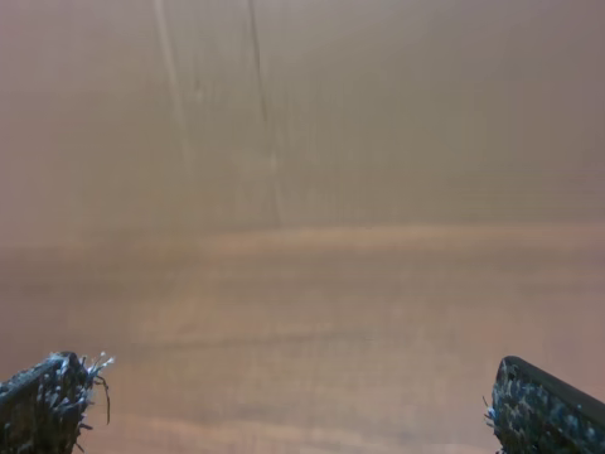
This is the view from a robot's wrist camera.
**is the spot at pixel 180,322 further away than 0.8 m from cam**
No

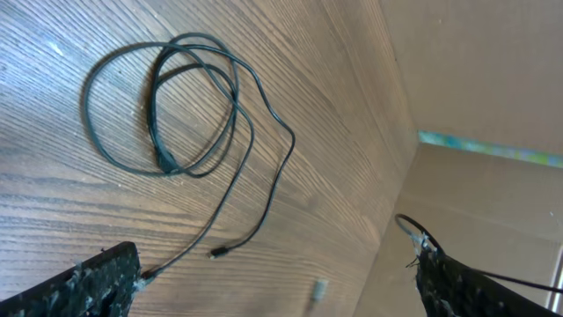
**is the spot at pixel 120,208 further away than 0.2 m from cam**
Yes

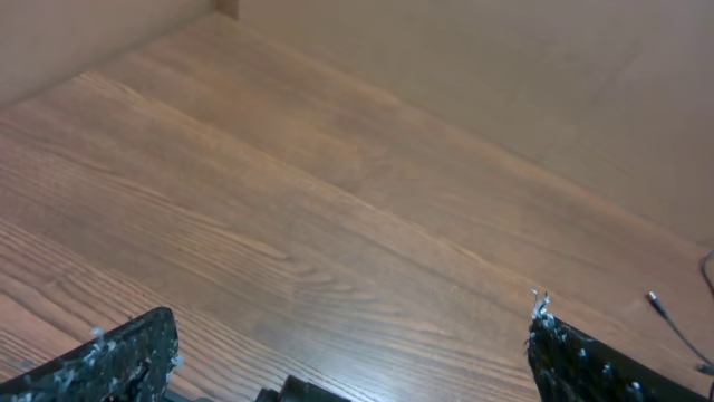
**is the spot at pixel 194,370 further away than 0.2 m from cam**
Yes

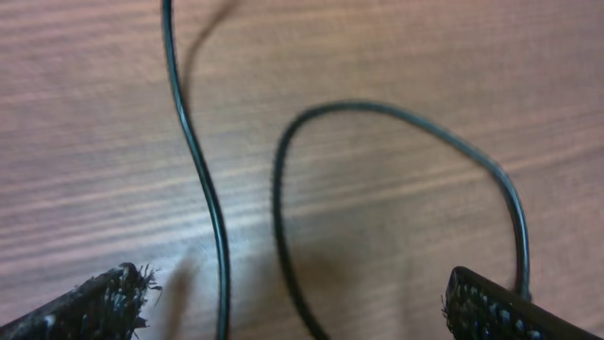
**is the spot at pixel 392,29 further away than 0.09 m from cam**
Yes

